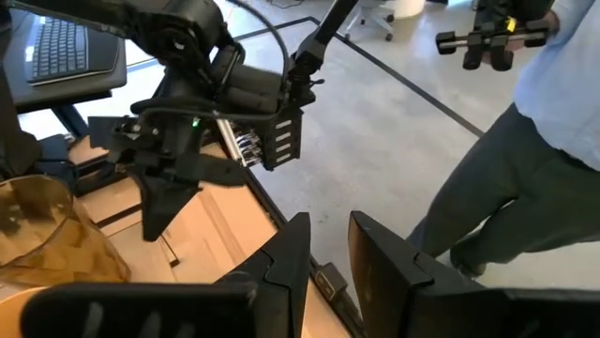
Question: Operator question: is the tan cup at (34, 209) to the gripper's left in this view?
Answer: Yes.

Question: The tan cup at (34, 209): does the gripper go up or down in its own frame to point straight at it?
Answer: Down.

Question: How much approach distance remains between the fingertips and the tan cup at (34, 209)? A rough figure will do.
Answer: Roughly 18 cm.

